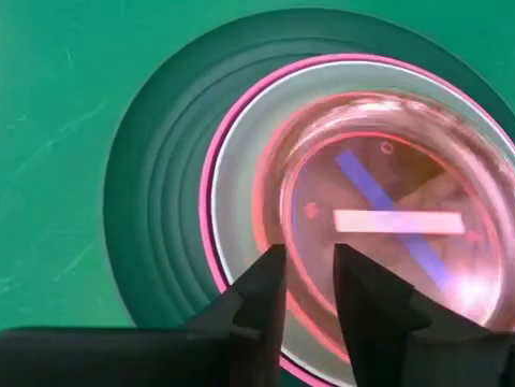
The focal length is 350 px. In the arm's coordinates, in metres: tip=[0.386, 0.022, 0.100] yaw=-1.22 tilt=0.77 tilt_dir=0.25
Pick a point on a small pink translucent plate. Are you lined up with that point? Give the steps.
Small pink translucent plate: pixel (400, 215)
Spot straight below the gripper: (277, 300)
Gap right in the image ≈ 0.066 m
Gap up in the image ≈ 0.042 m
Image right, in the arm's axes = (cos(yaw), sin(yaw)) = (cos(-1.22), sin(-1.22)) = (0.344, -0.939)
Image up, in the arm's axes = (-sin(yaw), cos(yaw)) = (0.939, 0.344)
Move = gap right * image right + gap up * image up = 0.066 * (0.344, -0.939) + 0.042 * (0.939, 0.344) = (0.062, -0.048) m
New position = tip + move = (0.386, 0.022) + (0.062, -0.048) = (0.448, -0.026) m
Length of the move = sqrt(0.062^2 + (-0.048)^2) = 0.078 m
Lined up (within 0.02 m)? 0.078 >= 0.02, so no
